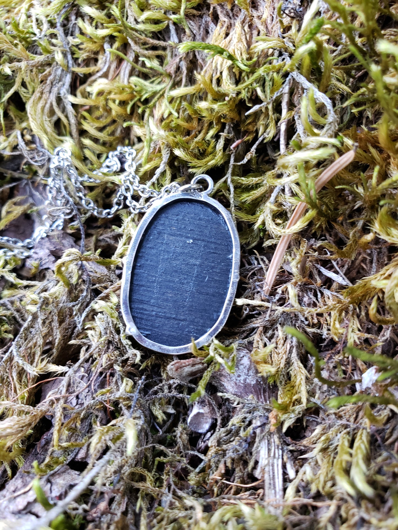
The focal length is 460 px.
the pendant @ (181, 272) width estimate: 0.02 metres.
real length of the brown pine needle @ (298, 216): 0.03 metres.
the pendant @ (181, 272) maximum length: 0.03 metres.
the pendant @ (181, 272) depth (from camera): 0.09 metres.
